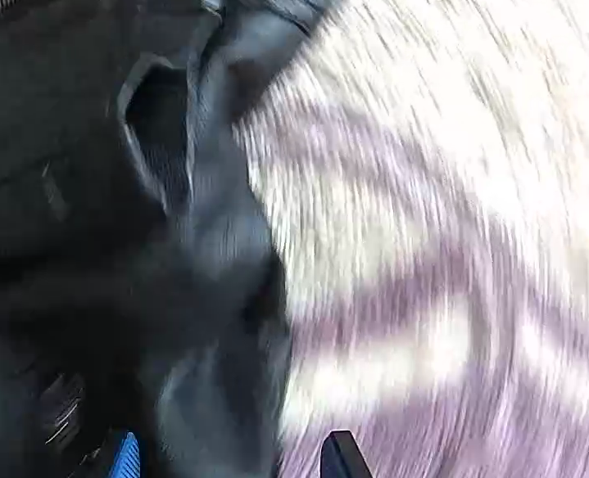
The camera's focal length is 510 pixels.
[request] need distance the point at (392, 445) to the point at (242, 475)
(in inches)
[reply] About 1.4 inches.
[request] At what distance from the camera does the point at (242, 475) appear? (in inches)
[reply] Depth: 4.3 inches.
[request] Distance of the point at (388, 461) relative to the point at (30, 9)? (in inches)
[reply] Straight line: 5.9 inches.
[request] What's the distance to the point at (388, 461) from the camera position? (in inches)
[reply] The depth is 4.3 inches.
[request] Along the viewing direction, how far away is the point at (392, 445)? (in inches)
[reply] The point at (392, 445) sits about 4.4 inches away.
[request] So how far away from us is the point at (30, 9) in this picture? (in inches)
[reply] Looks like 4.5 inches.
